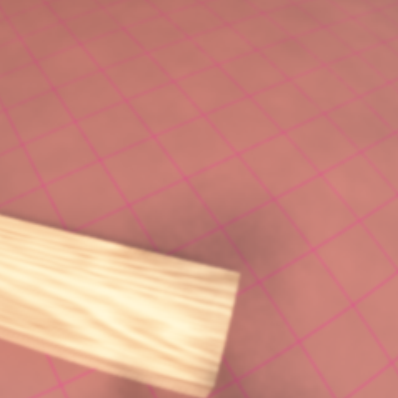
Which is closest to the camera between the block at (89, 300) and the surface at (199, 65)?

The block at (89, 300).

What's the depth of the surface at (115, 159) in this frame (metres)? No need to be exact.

0.29 metres.

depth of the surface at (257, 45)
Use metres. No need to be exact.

0.36 metres.

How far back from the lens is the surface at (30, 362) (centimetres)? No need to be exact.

21 centimetres.

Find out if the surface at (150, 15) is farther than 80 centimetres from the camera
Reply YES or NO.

NO.

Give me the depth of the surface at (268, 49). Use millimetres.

358 millimetres.

